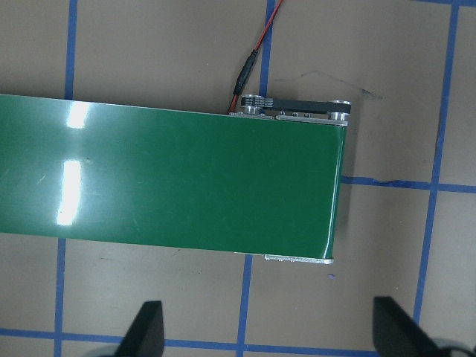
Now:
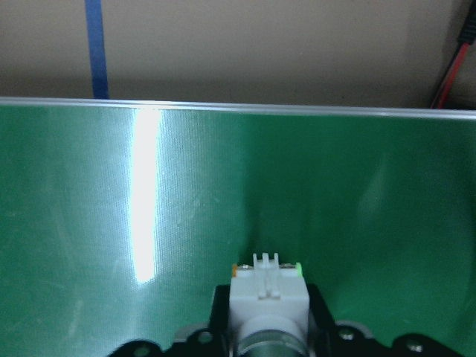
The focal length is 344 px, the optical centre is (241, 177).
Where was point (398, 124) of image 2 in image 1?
[192, 117]
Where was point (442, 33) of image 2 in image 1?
[229, 90]
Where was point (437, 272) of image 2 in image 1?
[213, 182]
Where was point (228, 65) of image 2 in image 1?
[134, 96]
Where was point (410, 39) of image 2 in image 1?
[216, 91]
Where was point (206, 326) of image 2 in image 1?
on the gripper
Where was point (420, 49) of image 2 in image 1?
[220, 96]
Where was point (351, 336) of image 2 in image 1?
on the gripper
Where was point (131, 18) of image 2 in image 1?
[88, 71]
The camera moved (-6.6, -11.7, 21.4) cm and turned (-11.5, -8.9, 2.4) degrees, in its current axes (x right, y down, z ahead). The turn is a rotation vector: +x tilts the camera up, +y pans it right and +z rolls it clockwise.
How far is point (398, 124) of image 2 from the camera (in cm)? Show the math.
Match in image 1: (192, 117)
Lens distortion: small
Without the rotation = (192, 117) rotated by (11.5, 8.9, -2.4) degrees = (241, 44)
Parallax in x = 241 - 398 = -157 px
Pixels from centre = 241 - 241 = 0 px
Depth = (focal length · move right - pixels from centre · move ahead) / parallax = (344 · (-6.6) - 0 · 21.4) / (-157) = (-2270.4 - 0) / (-157) = -2270.4 / (-157) = 14.5 cm
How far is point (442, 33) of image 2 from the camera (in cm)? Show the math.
Match in image 1: (229, 90)
Lens distortion: small
Without the rotation = (229, 90) rotated by (11.5, 8.9, -2.4) degrees = (278, 10)
Parallax in x = 278 - 442 = -164 px
Pixels from centre = 278 - 241 = 37 px
Depth = (focal length · move right - pixels from centre · move ahead) / parallax = (344 · (-6.6) - 37 · 21.4) / (-164) = (-2270.4 - 791.8) / (-164) = -3062.2 / (-164) = 18.7 cm
